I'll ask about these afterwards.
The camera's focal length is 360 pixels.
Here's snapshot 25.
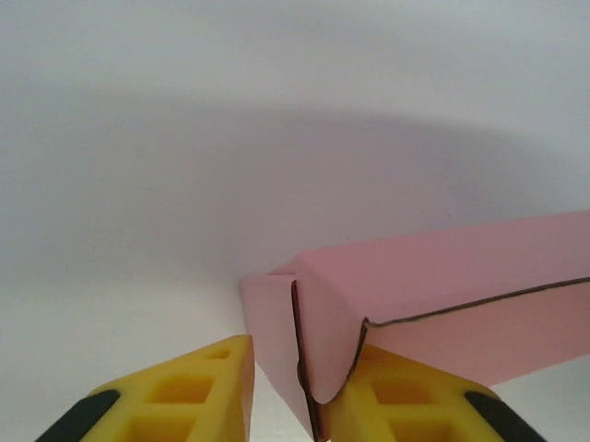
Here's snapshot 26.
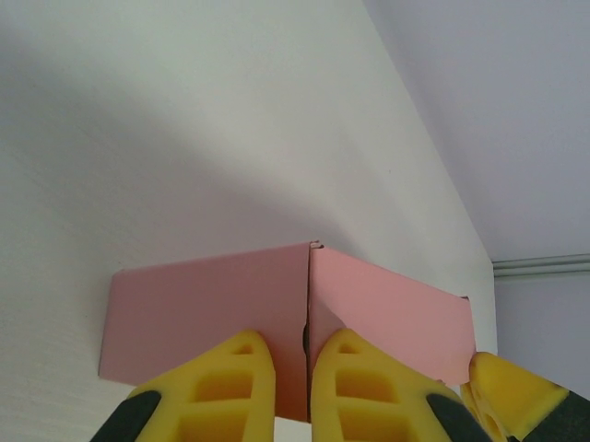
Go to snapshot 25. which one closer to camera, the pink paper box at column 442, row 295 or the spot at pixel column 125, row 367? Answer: the pink paper box at column 442, row 295
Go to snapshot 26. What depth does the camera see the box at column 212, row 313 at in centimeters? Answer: 10.2 centimeters
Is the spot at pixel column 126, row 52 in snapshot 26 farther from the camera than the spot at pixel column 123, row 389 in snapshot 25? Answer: yes
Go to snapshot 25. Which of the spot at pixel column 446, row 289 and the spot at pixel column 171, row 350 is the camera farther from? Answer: the spot at pixel column 171, row 350
